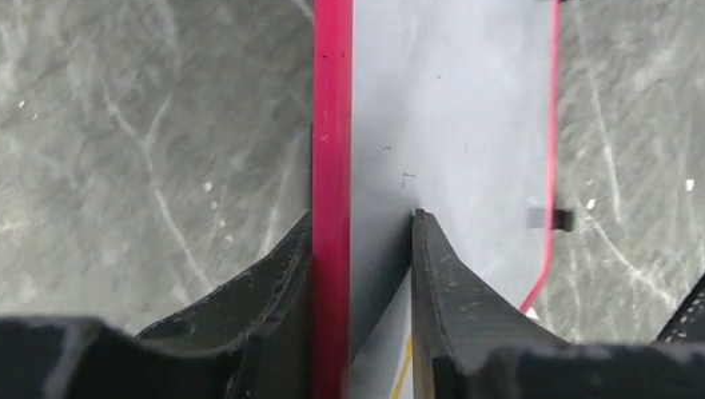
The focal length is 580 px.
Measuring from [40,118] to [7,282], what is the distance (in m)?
0.076

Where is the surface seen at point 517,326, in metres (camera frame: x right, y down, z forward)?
(0.023, 0.018, 0.080)

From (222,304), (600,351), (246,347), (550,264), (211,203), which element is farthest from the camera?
(550,264)

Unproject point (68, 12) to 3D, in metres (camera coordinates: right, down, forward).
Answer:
(-0.129, -0.086, 0.266)

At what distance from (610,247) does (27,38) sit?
384 mm

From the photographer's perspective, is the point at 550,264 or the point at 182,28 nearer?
the point at 182,28

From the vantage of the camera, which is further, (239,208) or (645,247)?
(645,247)

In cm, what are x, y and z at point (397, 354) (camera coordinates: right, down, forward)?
(1.2, 3.9, 15.0)

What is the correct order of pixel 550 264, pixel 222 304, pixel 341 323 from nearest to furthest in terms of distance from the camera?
pixel 222 304, pixel 341 323, pixel 550 264

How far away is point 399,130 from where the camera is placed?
14.0 centimetres

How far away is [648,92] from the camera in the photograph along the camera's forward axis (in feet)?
1.344

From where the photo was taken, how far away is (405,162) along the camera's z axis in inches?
5.72

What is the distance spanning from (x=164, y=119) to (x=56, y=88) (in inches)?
1.90

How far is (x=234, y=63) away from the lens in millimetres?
297

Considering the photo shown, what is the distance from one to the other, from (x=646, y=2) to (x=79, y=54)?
37.3 cm

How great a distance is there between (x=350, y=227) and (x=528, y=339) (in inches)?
2.08

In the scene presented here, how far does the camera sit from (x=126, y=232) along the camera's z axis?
0.290 meters

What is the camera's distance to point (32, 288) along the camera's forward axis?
0.278 metres

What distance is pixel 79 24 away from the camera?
269 millimetres

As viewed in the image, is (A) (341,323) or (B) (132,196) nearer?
(A) (341,323)

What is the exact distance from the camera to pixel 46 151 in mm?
272

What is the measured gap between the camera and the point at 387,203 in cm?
13.7
